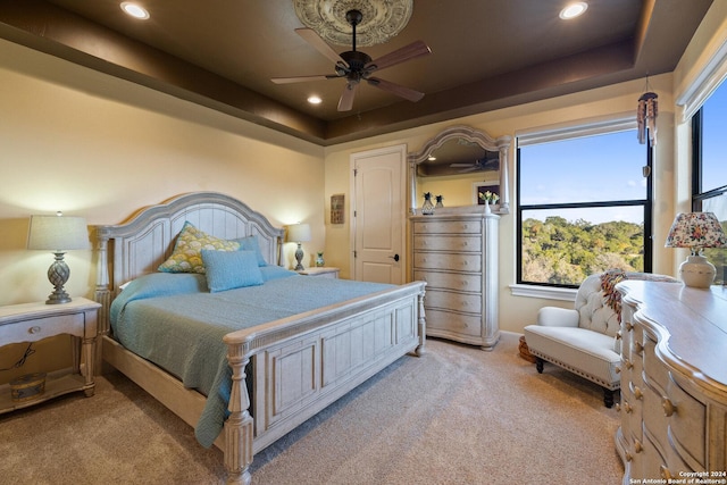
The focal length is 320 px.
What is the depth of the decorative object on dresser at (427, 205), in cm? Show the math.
Edge pixels: (429, 192), (426, 215)
Real span ≈ 30.1 cm
Span in pixels = √((429 - 426)² + (215 - 192)²) = 23 px
Depth = focal length · real span / span in pixels = 320 · 30.1 / 23 = 418.8 cm
